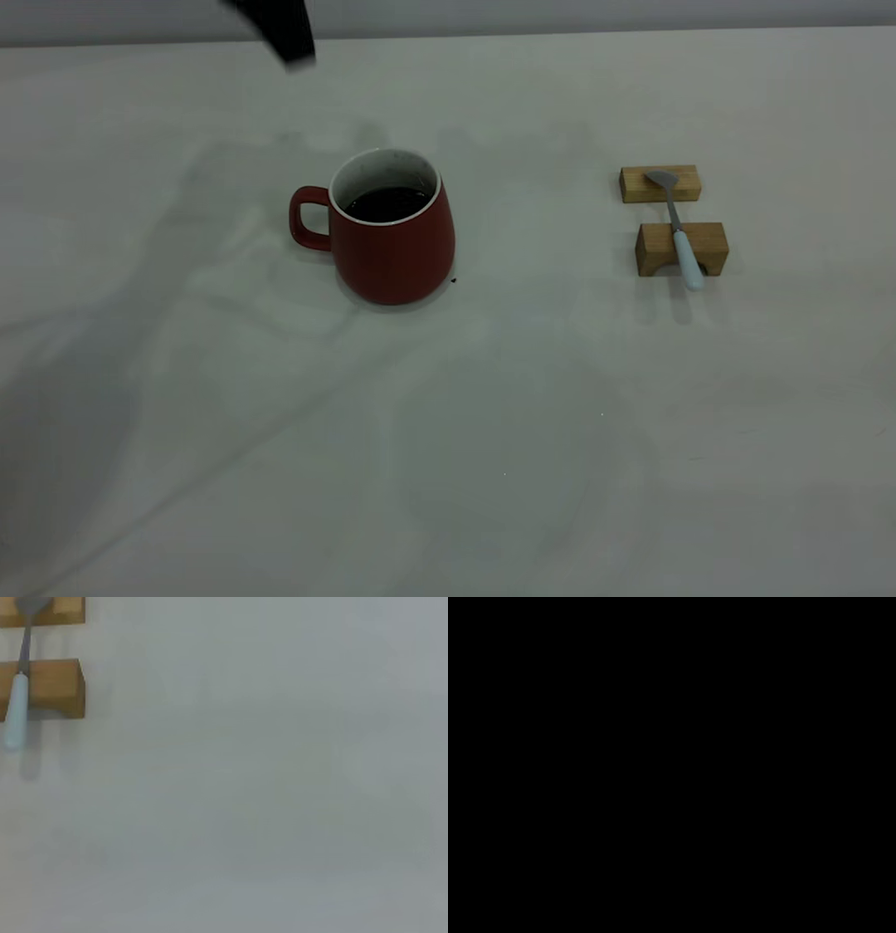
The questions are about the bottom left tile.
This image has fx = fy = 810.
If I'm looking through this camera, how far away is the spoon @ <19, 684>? 505 millimetres
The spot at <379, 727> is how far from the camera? 541 millimetres
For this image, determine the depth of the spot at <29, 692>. 518 millimetres
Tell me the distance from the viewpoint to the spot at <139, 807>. 512 millimetres
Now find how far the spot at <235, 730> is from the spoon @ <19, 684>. 141 millimetres
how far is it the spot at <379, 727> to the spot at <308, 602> 114 millimetres
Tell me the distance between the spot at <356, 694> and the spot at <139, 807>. 167 millimetres
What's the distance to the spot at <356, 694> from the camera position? 553 millimetres
